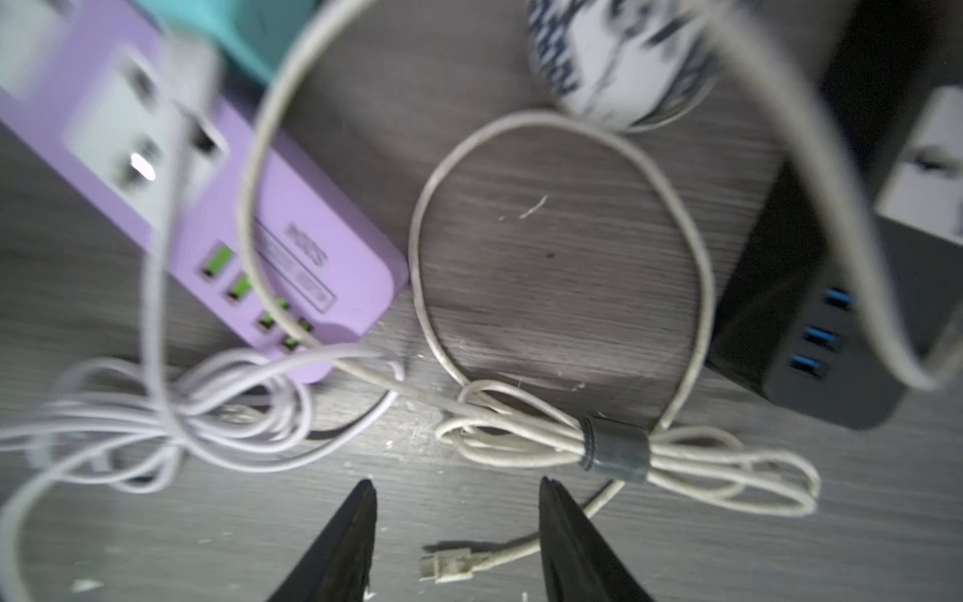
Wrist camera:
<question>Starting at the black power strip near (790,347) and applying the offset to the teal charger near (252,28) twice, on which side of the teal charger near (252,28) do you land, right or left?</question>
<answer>left</answer>
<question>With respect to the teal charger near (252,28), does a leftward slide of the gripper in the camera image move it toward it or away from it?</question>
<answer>toward it</answer>
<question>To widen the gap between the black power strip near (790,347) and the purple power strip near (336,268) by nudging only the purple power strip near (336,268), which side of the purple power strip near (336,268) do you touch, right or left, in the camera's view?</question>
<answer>right</answer>
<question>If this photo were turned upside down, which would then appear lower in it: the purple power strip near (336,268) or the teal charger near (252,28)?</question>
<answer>the teal charger</answer>
